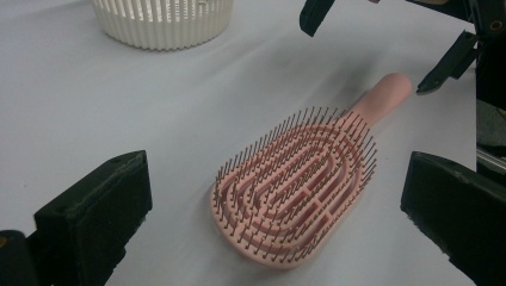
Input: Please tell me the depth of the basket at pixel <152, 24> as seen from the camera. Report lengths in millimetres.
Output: 231mm.
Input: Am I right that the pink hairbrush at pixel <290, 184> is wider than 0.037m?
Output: Yes.
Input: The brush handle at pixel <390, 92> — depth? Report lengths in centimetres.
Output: 23.2cm.
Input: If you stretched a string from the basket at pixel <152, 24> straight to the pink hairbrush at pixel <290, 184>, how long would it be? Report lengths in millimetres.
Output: 187mm.
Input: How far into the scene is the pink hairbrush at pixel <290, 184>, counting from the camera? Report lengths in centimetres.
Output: 16.9cm.
